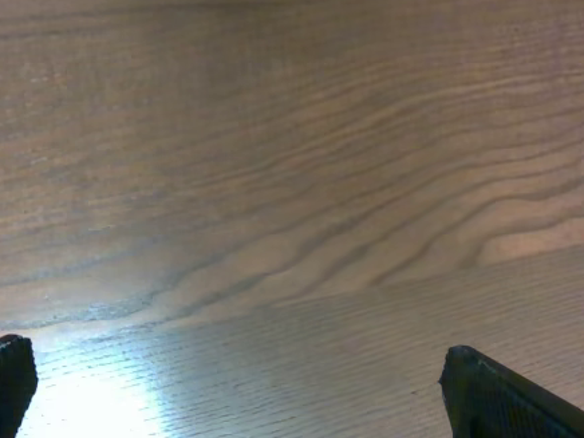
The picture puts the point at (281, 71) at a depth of 277mm.
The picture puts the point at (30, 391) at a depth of 90mm.
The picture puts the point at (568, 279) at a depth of 339mm.
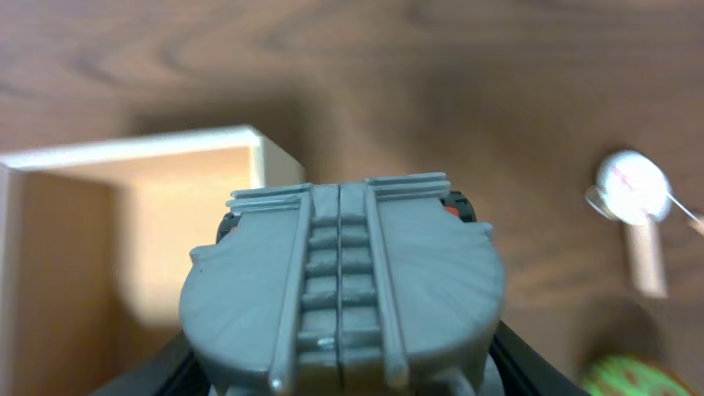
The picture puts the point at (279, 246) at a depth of 78mm.
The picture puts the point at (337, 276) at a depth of 72mm.
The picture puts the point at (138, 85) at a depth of 348mm.
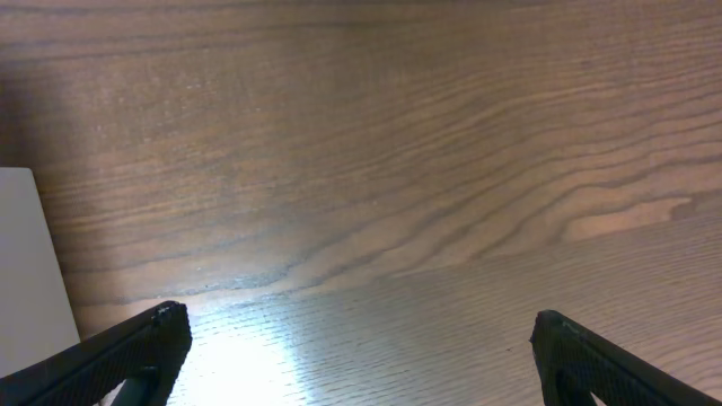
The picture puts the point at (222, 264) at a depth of 271mm.
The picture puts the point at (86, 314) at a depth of 263mm.
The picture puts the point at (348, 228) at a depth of 280mm.
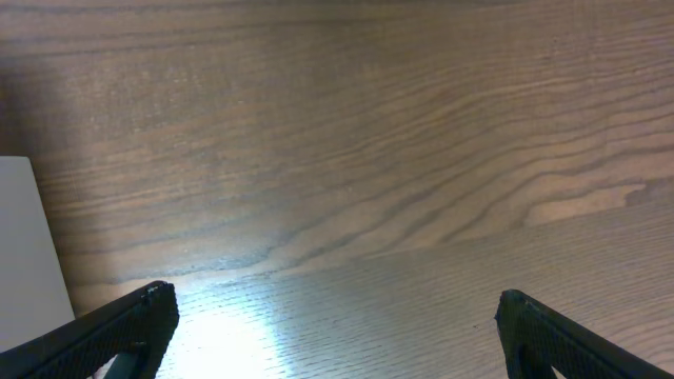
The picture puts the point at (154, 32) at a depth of 255mm.
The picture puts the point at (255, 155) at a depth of 270mm.
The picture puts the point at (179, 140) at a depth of 263mm.
